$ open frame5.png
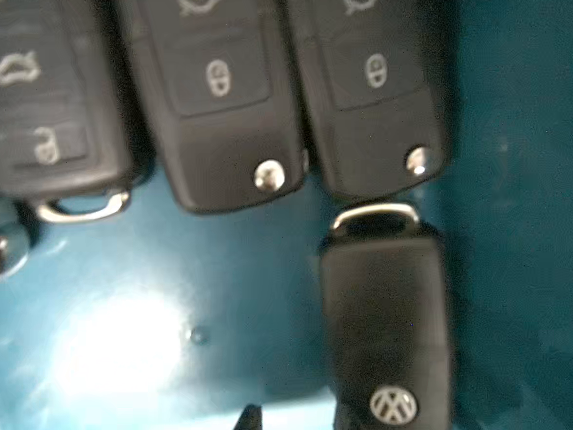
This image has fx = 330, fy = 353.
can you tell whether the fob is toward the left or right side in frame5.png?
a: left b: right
b

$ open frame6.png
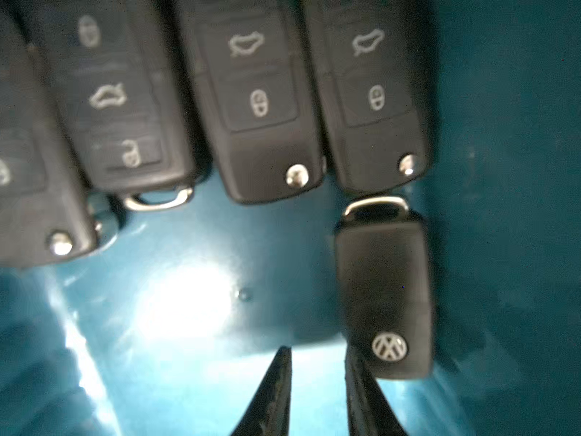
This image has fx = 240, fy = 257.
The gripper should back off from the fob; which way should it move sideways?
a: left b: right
a

